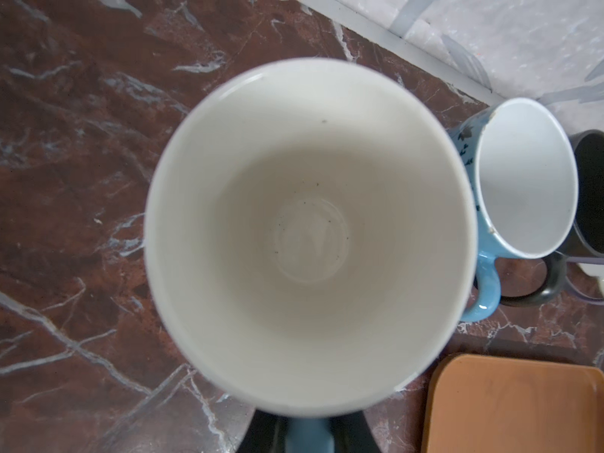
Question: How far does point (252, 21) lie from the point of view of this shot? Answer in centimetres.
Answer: 20.0 centimetres

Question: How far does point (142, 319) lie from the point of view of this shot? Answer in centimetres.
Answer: 16.9 centimetres

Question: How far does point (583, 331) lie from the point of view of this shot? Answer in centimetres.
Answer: 30.4 centimetres

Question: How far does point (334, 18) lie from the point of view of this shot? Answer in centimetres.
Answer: 22.5 centimetres

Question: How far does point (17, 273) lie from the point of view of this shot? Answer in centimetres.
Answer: 15.2 centimetres

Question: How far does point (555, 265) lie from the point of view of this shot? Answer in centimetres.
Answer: 17.4 centimetres

